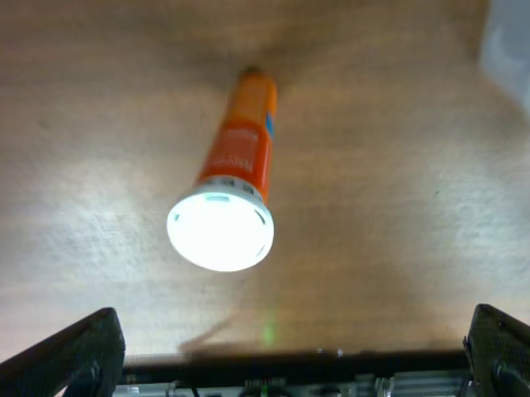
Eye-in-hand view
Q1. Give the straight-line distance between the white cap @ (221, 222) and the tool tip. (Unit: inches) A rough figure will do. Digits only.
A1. 2

